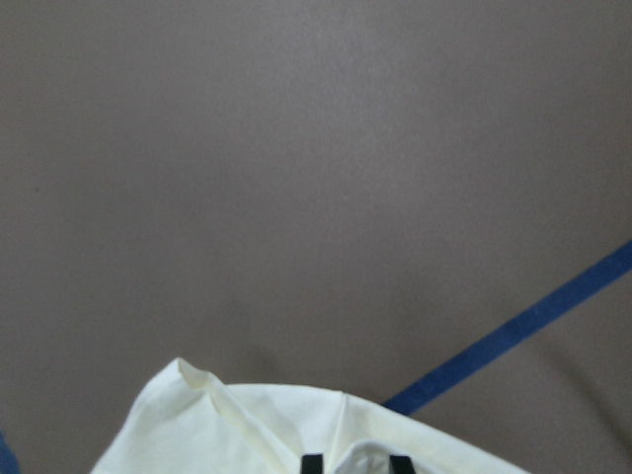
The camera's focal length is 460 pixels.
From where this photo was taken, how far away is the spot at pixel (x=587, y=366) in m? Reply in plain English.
0.183 meters or so.
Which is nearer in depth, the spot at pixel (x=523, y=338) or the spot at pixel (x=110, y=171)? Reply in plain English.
The spot at pixel (x=523, y=338), it seems.
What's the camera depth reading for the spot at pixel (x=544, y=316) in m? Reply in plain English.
It's about 0.189 meters away.
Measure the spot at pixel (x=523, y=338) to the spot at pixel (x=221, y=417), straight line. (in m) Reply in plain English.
0.132 meters
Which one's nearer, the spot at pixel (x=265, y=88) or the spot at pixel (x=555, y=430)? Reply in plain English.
The nearer one is the spot at pixel (x=555, y=430).
